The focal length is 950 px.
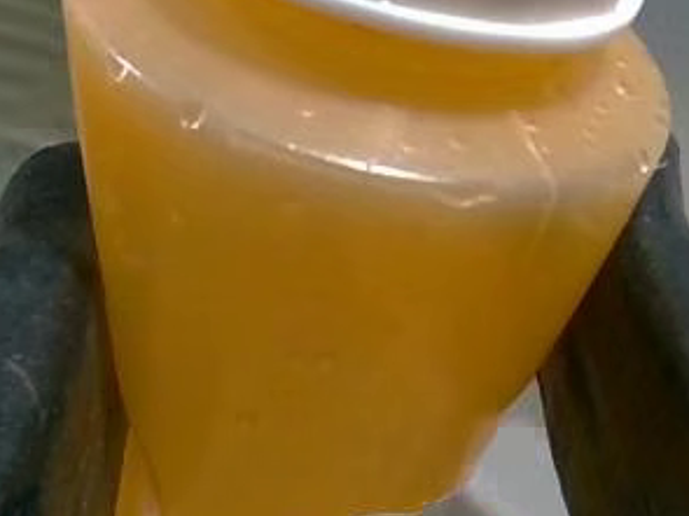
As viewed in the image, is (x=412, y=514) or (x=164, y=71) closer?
(x=164, y=71)

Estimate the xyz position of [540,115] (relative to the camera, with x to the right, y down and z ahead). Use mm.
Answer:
(13, -9, 62)

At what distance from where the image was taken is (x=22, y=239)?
0.230 ft

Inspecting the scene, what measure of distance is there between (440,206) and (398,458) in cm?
3.1

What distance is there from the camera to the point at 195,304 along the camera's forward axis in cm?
6.7

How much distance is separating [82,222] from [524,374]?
1.52 inches

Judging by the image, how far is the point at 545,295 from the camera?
0.227ft

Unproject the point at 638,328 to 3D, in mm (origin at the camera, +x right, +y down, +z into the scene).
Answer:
(21, 5, 71)

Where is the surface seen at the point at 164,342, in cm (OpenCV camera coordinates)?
(-1.3, 0.6, 7.0)

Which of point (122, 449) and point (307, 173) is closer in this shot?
point (307, 173)

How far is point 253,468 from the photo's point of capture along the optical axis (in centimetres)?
8.4

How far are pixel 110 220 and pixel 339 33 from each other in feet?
0.069

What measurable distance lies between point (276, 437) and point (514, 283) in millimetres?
25

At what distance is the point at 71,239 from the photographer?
0.068 metres

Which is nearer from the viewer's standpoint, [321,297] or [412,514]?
[321,297]

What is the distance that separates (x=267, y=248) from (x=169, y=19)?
16 mm

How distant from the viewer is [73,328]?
0.205 ft

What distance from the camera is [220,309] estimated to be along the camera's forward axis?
0.066 meters

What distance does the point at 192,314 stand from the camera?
0.221 feet

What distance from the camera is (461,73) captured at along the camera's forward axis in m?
0.060
